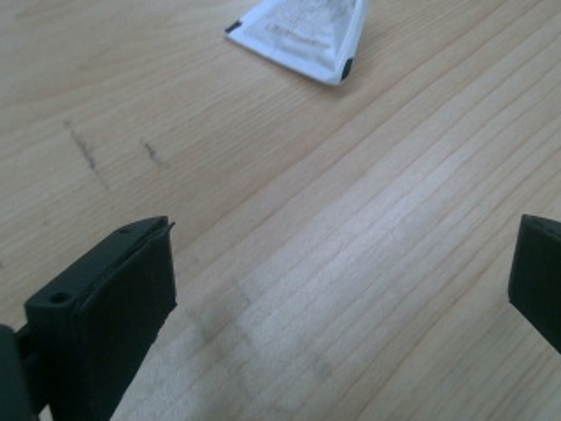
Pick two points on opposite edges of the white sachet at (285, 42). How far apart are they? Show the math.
Actual span ≈ 5.6 cm
Endpoints: (237, 42), (358, 42)
Span in the image = 358 - 237 = 121 px
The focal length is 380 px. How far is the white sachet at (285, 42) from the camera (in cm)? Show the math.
Distance from the camera = focal length · actual span / span in the image = 380 · 5.6 / 121 = 17.6 cm
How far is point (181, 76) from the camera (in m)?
0.169
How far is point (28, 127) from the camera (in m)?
0.158
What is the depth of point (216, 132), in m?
0.155
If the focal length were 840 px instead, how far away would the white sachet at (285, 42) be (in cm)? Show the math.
Distance from the camera = focal length · actual span / span in the image = 840 · 5.6 / 121 = 38.9 cm
